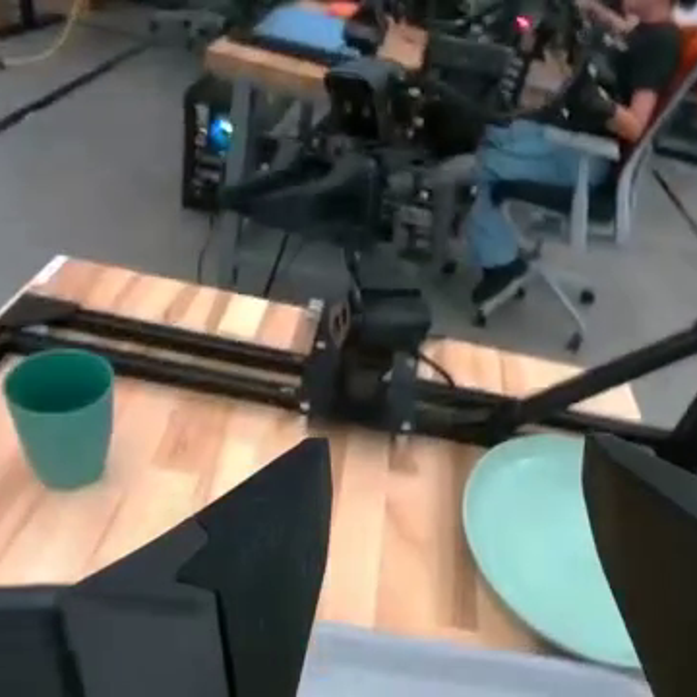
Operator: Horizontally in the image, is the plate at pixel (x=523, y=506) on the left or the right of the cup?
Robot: right
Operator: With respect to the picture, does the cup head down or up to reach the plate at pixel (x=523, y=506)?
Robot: down
